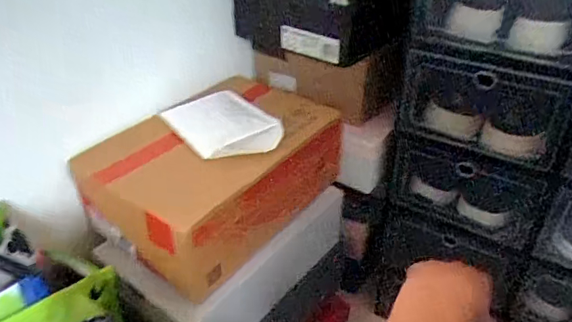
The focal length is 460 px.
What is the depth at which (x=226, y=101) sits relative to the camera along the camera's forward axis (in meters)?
0.67

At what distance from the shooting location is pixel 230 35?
0.81 meters

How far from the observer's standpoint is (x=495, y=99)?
0.61 m

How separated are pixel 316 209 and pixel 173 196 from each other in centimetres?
24.6

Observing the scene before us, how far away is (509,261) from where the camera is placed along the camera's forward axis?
0.72 meters

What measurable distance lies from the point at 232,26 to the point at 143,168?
1.135ft

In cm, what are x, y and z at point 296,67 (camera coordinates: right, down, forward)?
(1.7, -15.7, 76.3)

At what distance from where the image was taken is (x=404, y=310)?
33.3 cm

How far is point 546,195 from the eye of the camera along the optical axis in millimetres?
638

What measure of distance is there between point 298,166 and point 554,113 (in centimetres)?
33.8

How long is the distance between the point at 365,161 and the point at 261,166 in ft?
0.86

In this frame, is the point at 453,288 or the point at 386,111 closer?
the point at 453,288

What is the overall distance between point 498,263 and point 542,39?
35.2 cm

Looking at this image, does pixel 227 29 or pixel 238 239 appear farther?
pixel 227 29

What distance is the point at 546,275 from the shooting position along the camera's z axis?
705 millimetres

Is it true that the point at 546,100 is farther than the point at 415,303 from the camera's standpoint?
Yes

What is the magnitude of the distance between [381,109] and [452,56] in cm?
17.0

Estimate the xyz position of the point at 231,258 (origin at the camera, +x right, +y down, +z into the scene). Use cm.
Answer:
(-7.0, 12.6, 58.6)

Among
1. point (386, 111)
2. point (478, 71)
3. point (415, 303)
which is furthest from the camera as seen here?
point (386, 111)

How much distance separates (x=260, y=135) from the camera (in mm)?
630

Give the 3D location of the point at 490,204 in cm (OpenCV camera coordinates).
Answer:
(31.2, 6.7, 69.4)

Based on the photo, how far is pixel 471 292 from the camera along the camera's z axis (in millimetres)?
342

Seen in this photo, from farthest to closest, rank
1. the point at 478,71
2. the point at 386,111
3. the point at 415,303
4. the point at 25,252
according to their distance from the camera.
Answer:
the point at 386,111
the point at 478,71
the point at 25,252
the point at 415,303
